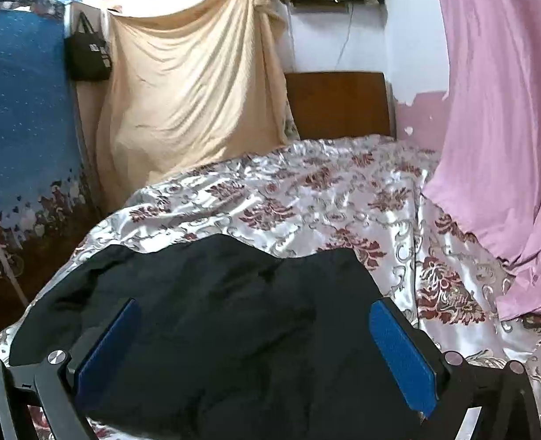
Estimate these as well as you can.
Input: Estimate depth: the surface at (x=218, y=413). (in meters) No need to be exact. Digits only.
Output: 0.2
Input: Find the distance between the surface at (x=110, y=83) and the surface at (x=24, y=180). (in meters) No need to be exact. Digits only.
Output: 0.9
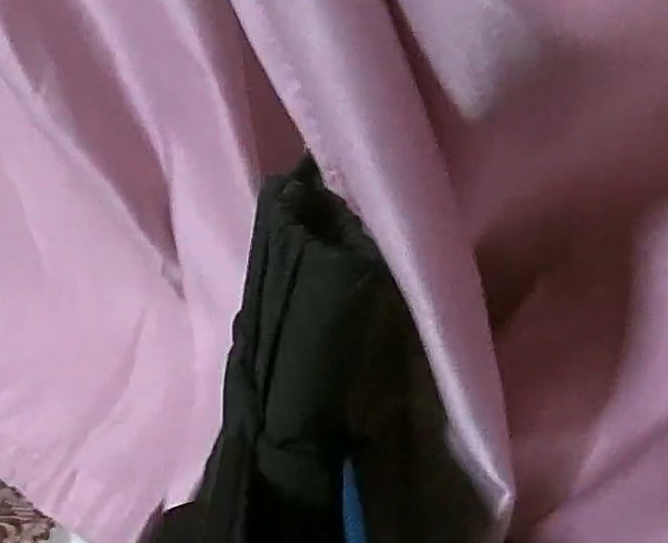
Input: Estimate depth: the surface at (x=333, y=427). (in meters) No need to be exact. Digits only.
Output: 0.1
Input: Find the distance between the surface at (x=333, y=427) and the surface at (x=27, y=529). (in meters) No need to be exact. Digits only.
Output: 0.4
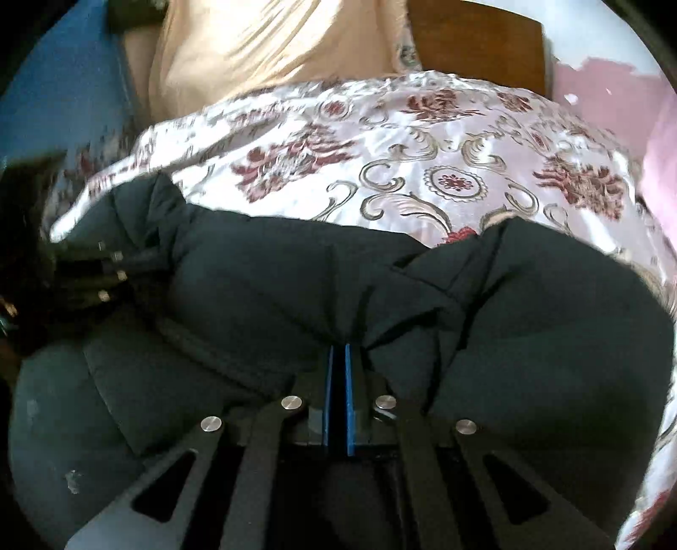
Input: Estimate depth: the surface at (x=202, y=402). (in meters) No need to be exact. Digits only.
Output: 0.1
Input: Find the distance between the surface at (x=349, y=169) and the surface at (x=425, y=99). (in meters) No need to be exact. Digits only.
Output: 0.3
